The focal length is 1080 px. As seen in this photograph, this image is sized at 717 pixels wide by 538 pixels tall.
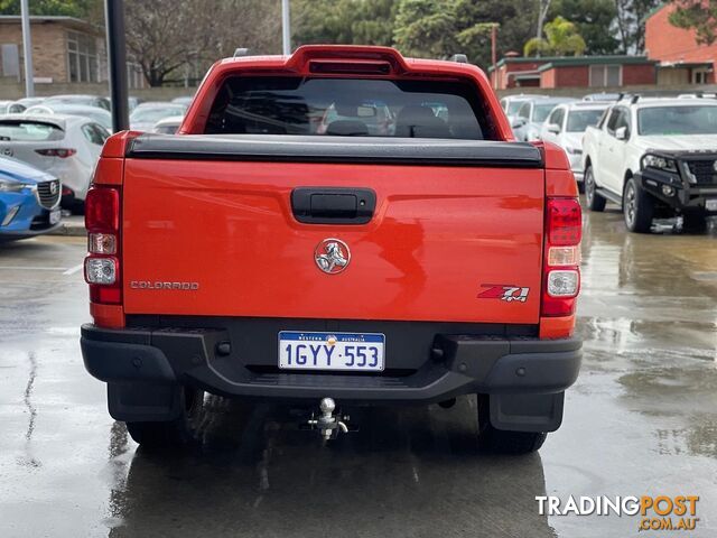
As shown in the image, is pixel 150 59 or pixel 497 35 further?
pixel 497 35

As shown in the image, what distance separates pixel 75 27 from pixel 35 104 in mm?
32010

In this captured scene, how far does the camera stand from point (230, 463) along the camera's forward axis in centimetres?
517

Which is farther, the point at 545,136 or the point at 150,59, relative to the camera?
the point at 150,59

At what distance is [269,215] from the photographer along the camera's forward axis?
4.37m

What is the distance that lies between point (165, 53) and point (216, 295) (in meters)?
47.4

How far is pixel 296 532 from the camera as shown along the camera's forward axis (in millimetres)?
4309

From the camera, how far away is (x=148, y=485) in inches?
191

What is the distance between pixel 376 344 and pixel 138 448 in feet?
5.15

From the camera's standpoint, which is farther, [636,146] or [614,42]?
[614,42]

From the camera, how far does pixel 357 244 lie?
14.4ft

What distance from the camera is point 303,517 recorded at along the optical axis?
176 inches

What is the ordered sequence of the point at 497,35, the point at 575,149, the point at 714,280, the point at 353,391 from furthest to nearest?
the point at 497,35 → the point at 575,149 → the point at 714,280 → the point at 353,391

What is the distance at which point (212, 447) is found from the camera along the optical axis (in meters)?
5.40

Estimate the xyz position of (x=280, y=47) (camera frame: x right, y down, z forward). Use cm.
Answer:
(-405, -1150, 5628)

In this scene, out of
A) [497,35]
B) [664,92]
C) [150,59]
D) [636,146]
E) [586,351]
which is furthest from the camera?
[497,35]

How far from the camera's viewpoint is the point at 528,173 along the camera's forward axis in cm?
439

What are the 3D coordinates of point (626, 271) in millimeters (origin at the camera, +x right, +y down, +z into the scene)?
(2781, 29, 11227)

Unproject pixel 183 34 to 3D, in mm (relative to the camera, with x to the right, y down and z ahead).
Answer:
(-7926, -10610, 48969)

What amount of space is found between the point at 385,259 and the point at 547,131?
57.4 ft

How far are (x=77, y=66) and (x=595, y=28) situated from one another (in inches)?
1469

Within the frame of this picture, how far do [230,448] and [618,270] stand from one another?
6841 mm

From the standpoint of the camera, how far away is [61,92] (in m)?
50.7
